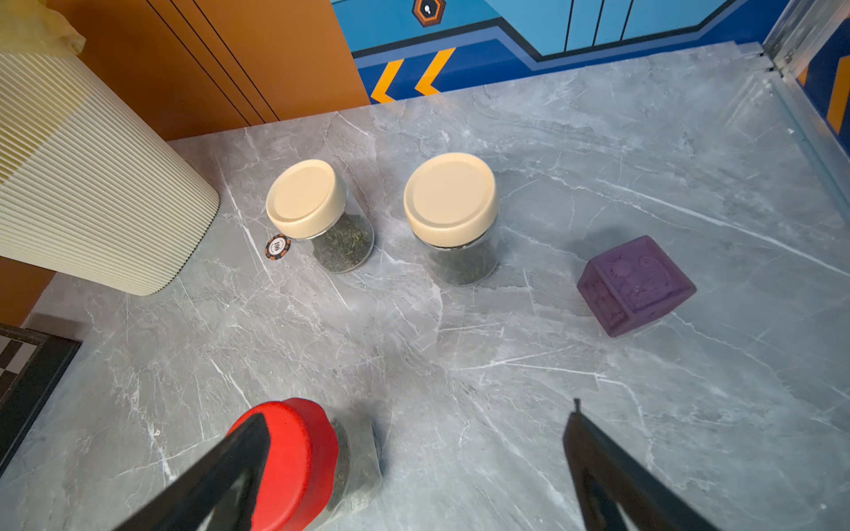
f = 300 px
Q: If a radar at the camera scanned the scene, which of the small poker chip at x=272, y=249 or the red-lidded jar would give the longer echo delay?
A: The small poker chip.
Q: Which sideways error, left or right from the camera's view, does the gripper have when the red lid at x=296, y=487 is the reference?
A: Right.
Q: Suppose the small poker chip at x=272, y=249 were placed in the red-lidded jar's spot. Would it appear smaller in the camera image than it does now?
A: No.
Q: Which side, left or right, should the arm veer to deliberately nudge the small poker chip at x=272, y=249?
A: Left.
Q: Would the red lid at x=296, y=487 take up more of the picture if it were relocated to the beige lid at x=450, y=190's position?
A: No.
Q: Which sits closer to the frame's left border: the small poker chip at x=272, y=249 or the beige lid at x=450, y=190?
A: The small poker chip.
